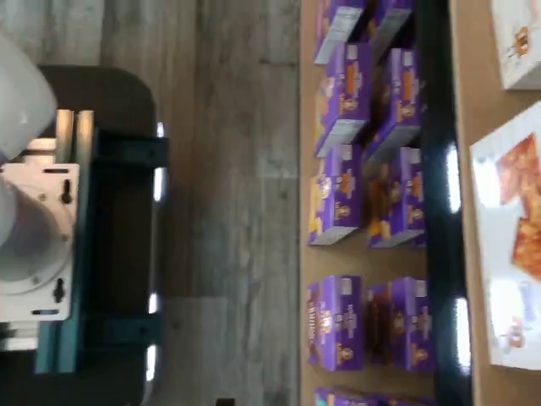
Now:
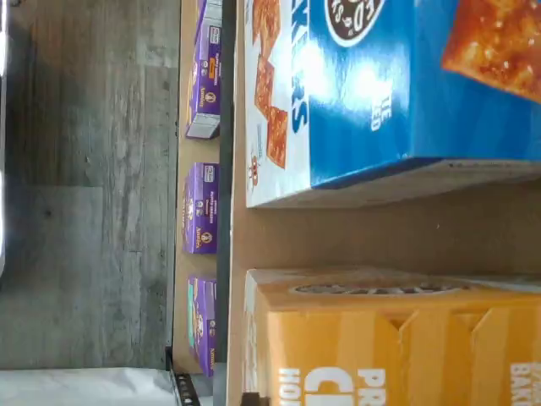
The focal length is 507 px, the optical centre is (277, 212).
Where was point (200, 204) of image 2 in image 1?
[339, 318]
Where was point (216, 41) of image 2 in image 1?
[347, 159]
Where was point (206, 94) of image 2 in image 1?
[341, 207]
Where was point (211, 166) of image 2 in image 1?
[348, 278]
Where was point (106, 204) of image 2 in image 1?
[231, 313]
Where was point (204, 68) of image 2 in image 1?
[338, 183]
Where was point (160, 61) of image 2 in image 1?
[278, 172]
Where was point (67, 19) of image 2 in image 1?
[195, 141]
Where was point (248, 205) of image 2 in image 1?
[494, 362]
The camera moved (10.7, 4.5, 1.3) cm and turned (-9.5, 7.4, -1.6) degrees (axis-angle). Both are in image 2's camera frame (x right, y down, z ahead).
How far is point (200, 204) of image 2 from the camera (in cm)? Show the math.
Same point in image 1: (339, 318)
Lens distortion: small
With the camera's turn undone = (339, 318) rotated by (9.5, -7.4, 1.6) degrees = (271, 233)
Shift in x = 271 − 200 = 71 px
Pixels from centre = 271 − 277 = -6 px
Depth = (focal length × move right − pixels from centre × move ahead) / shift = (507 × 10.7 − (-6) × 1.3) / 71 = (5424.9 − (-7.8)) / 71 = 5432.7 / 71 = 76.5 cm
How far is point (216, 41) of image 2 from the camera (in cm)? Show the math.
Same point in image 1: (347, 159)
Lens distortion: small
With the camera's turn undone = (347, 159) rotated by (9.5, -7.4, 1.6) degrees = (285, 74)
Shift in x = 285 − 216 = 69 px
Pixels from centre = 285 − 277 = 8 px
Depth = (focal length × move right − pixels from centre × move ahead) / shift = (507 × 10.7 − 8 × 1.3) / 69 = (5424.9 − 10.4) / 69 = 5414.5 / 69 = 78.5 cm
